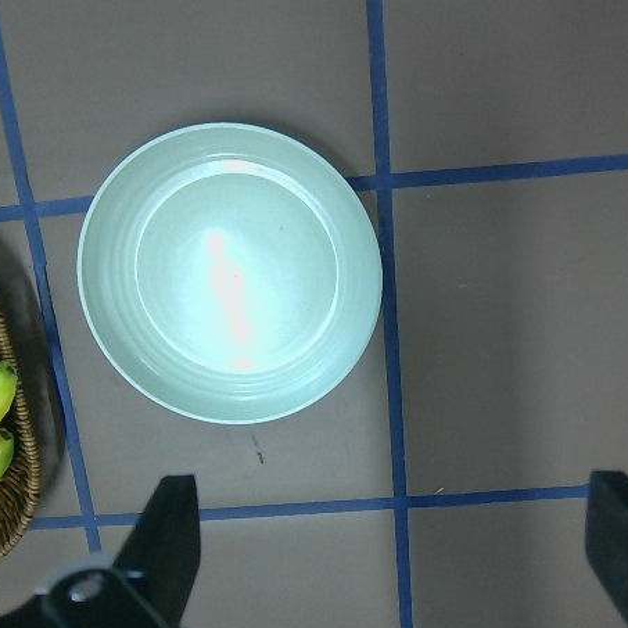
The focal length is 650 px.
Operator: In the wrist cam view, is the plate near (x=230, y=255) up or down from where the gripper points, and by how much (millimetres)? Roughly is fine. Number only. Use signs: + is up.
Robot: 31
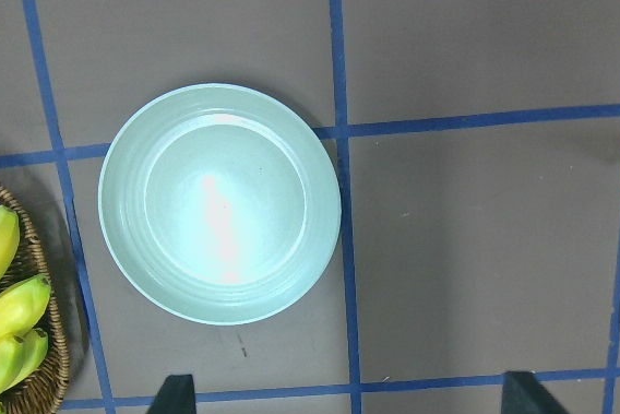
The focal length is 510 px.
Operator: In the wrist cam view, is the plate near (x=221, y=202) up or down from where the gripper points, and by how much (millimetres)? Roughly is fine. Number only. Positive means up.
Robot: 30
